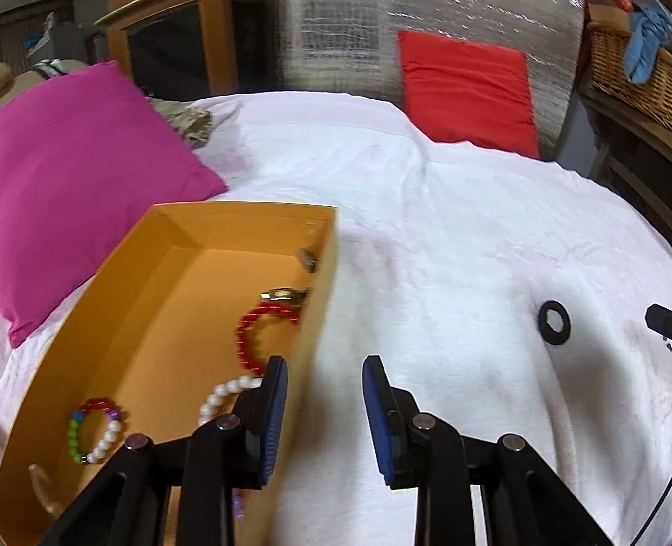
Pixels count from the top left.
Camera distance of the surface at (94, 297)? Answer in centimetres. 20.7 centimetres
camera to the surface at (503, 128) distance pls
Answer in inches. 25.8 inches
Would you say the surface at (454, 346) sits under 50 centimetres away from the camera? yes
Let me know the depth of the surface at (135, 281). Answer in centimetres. 26.2 centimetres
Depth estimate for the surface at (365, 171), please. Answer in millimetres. 454 millimetres
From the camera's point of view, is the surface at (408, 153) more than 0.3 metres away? yes
